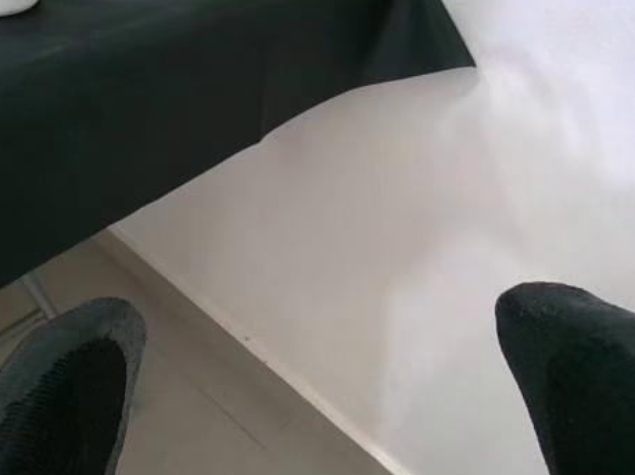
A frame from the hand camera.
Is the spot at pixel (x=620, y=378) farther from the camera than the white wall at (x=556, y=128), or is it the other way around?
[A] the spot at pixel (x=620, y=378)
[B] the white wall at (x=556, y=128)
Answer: [B]
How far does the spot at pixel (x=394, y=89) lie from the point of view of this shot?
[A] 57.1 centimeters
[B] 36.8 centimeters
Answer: [A]
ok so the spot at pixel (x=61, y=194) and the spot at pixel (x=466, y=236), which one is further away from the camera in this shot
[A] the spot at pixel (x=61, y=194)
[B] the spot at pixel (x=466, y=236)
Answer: [B]
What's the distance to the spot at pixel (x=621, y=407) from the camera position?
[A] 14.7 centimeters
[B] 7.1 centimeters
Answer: [B]
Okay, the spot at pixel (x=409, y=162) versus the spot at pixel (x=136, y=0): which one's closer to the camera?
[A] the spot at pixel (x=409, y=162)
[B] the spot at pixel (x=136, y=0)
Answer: [B]
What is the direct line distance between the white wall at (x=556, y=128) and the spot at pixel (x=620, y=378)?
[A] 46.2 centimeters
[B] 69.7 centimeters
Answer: [A]
